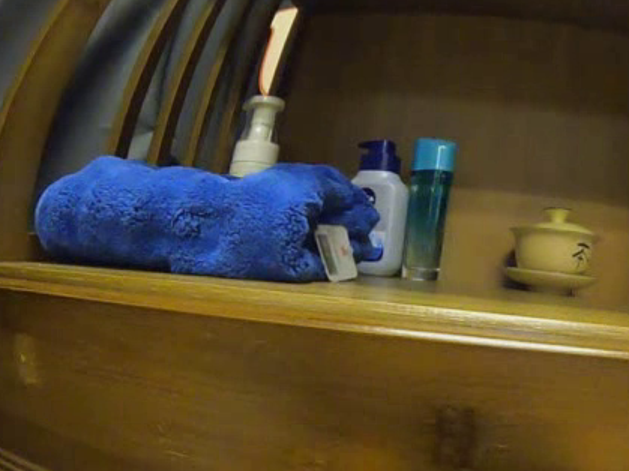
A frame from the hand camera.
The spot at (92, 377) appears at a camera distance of 7 in.
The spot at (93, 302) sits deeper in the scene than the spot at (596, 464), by 3 in.
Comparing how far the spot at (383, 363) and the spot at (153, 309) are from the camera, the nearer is the spot at (383, 363).
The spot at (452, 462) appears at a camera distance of 5 in.
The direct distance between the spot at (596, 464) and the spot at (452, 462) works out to 2 in.
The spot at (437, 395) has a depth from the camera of 5 in.
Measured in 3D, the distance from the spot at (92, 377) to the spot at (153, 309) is 2 in.
